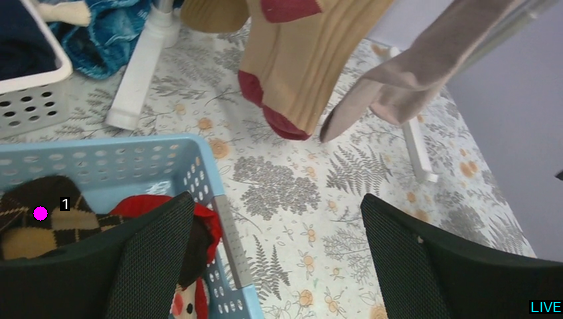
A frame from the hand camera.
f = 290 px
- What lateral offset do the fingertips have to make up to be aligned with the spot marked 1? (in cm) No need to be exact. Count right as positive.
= -20
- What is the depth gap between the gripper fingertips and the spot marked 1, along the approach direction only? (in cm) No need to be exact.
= 4
